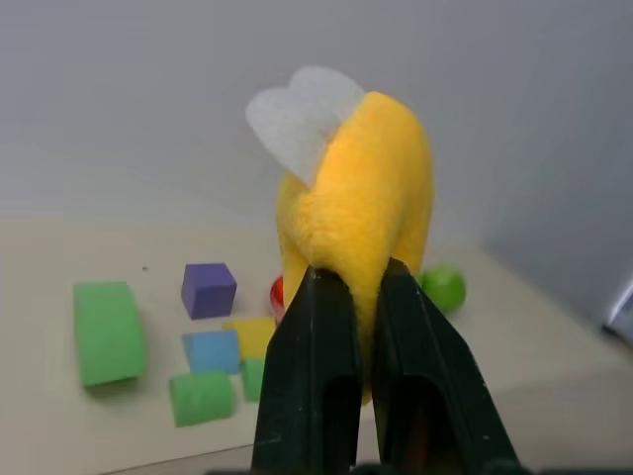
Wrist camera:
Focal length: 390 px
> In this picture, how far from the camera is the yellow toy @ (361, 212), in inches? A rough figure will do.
3 inches
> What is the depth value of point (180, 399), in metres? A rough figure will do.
0.33 metres
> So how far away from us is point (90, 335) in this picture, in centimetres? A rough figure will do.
32 centimetres
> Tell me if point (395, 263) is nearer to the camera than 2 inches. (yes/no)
no
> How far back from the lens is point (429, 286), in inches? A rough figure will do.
24 inches
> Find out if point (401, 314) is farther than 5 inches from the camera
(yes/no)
no
